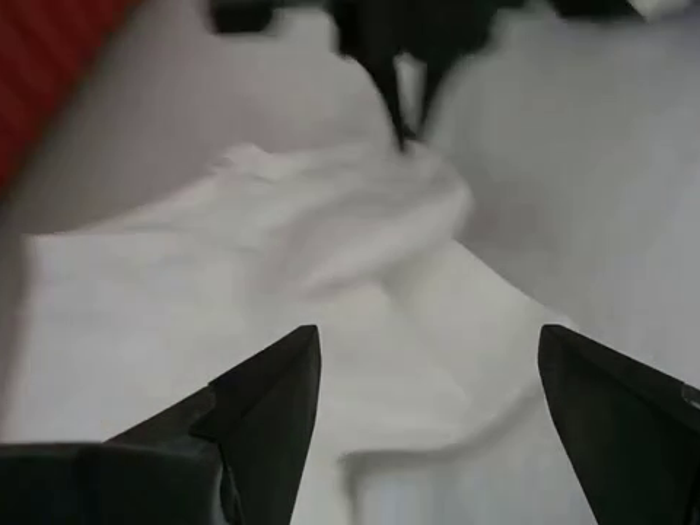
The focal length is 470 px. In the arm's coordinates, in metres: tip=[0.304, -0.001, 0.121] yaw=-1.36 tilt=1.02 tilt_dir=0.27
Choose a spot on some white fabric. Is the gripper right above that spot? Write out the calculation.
White fabric: pixel (304, 239)
Spot straight below the gripper: (436, 478)
Gap right in the image ≈ -0.066 m
Gap up in the image ≈ 0.127 m
Image right, in the arm's axes = (cos(yaw), sin(yaw)) = (cos(-1.36), sin(-1.36)) = (0.209, -0.978)
Image up, in the arm's axes = (-sin(yaw), cos(yaw)) = (0.978, 0.209)
Move = gap right · image right + gap up · image up = -0.066 · (0.209, -0.978) + 0.127 · (0.978, 0.209) = (0.110, 0.091) m
Target = tip + move = (0.304, -0.001) + (0.110, 0.091) = (0.414, 0.090) m
Distance to move = √(0.110² + 0.091²) = 0.143 m
Lined up (within 0.02 m)? 0.143 ≥ 0.02, so no
